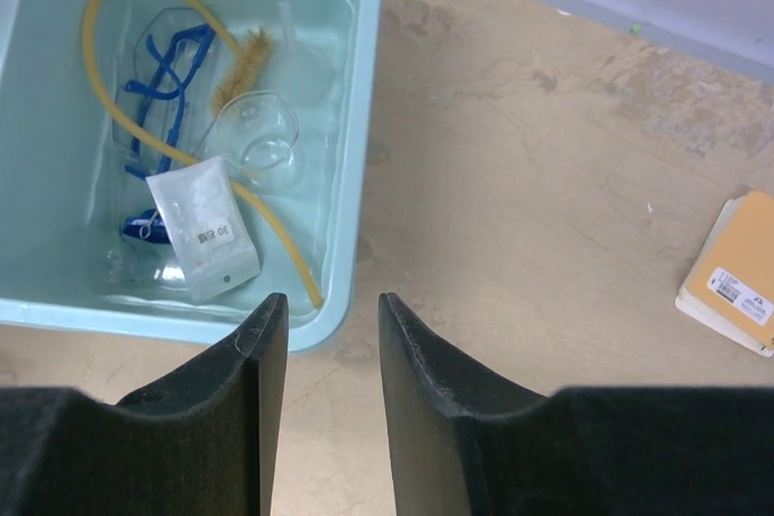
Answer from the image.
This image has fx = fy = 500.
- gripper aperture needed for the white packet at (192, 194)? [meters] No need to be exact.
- approximately 0.05 m
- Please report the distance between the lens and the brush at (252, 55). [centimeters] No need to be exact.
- approximately 41 cm
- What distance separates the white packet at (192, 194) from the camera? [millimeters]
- approximately 361 mm
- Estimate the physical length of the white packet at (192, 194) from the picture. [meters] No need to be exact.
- approximately 0.10 m
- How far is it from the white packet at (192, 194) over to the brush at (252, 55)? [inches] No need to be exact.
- approximately 5 in
